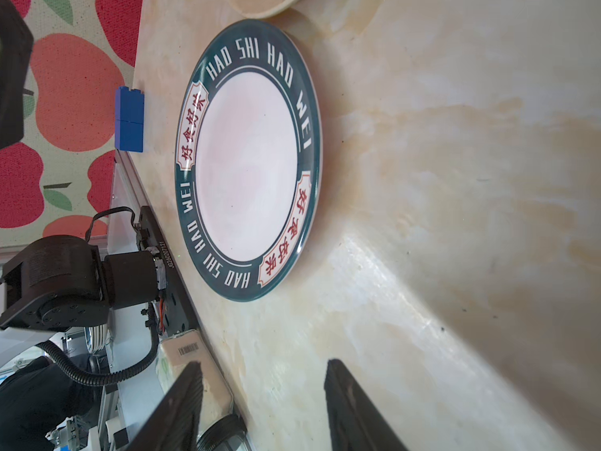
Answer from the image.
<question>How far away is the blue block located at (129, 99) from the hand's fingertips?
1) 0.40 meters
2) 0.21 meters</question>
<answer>1</answer>
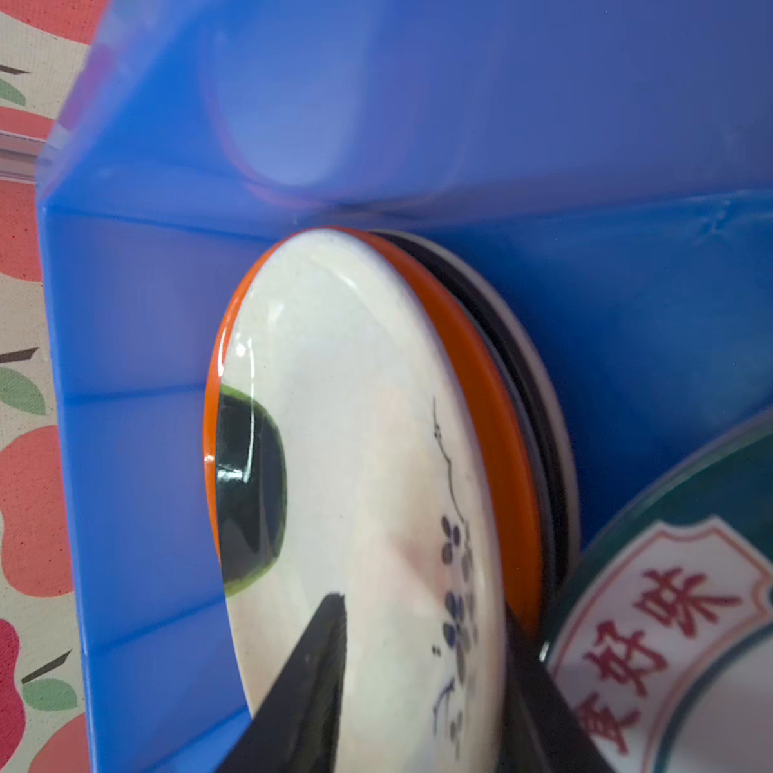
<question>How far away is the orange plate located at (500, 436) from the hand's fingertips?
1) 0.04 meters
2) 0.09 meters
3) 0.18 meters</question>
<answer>1</answer>
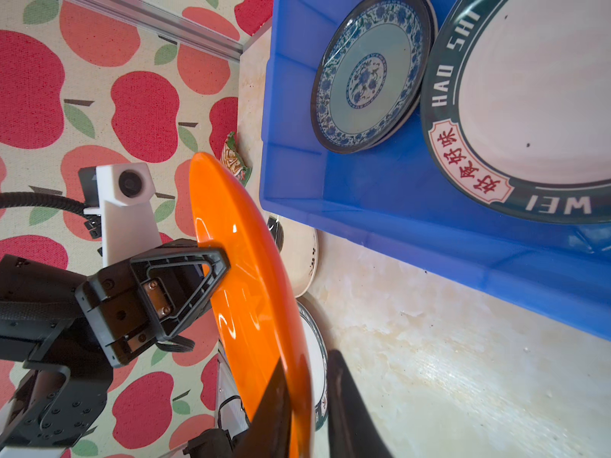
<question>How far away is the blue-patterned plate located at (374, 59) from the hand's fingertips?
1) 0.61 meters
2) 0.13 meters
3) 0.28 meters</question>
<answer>3</answer>
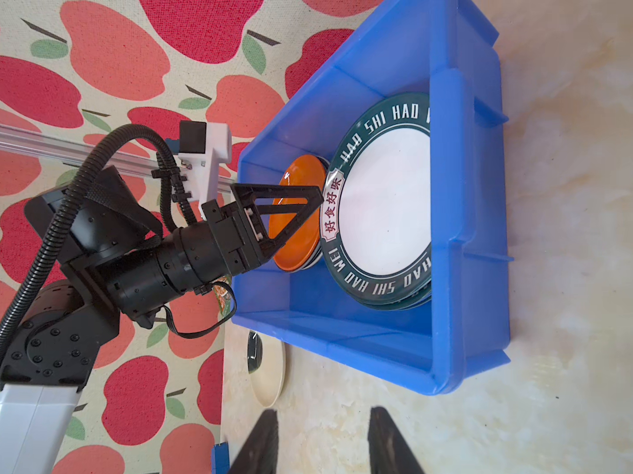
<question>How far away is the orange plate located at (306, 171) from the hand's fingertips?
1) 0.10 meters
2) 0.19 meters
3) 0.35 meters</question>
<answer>3</answer>
